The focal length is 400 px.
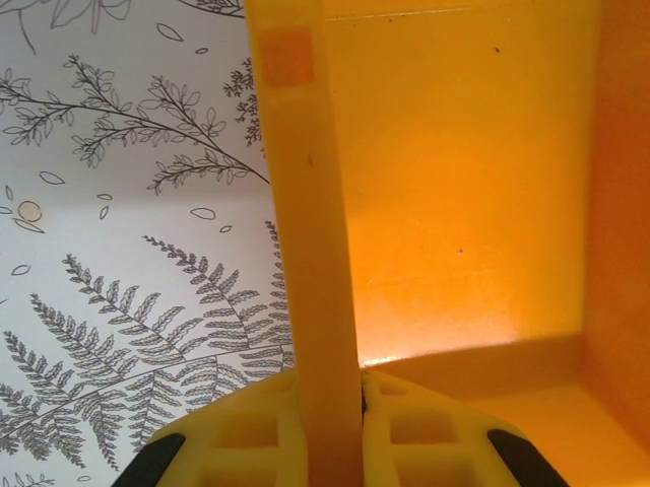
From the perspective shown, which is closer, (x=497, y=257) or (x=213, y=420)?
(x=213, y=420)

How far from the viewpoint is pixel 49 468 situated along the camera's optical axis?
156 millimetres

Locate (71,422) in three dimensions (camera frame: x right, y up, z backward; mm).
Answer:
(-100, -70, -153)

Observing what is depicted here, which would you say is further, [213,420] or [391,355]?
[391,355]

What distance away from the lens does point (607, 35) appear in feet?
0.422

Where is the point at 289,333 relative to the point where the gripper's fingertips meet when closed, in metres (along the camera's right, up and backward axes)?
(-0.017, 0.000, -0.058)

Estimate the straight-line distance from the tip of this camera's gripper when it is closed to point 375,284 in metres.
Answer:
0.059

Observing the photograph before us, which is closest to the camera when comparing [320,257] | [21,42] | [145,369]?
[320,257]

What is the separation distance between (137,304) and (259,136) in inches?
2.99

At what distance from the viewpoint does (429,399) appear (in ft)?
0.242

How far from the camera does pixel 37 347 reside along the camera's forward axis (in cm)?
14.5

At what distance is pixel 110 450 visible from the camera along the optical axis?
15.6cm

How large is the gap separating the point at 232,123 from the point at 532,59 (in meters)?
0.104

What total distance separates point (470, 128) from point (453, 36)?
0.100ft

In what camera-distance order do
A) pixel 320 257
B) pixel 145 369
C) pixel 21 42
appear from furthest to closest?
pixel 145 369 → pixel 21 42 → pixel 320 257

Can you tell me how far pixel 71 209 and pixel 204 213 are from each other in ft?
0.149

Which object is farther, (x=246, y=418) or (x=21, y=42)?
(x=21, y=42)

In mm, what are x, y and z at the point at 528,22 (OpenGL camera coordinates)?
(66, 73, -130)

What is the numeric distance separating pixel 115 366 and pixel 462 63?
167 mm

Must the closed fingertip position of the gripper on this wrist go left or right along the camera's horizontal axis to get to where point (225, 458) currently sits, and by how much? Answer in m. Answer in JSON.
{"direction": "left", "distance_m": 0.017}

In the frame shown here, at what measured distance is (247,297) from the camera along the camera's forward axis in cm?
14.8

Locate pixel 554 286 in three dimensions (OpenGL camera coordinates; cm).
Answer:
(8.8, -1.7, -15.3)

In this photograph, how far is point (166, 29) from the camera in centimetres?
12.7

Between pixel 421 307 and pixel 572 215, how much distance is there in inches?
2.60

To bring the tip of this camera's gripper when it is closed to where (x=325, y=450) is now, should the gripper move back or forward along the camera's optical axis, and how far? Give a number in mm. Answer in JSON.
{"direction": "back", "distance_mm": 26}

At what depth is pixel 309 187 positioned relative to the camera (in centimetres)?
6.3

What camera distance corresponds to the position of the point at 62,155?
0.132 metres
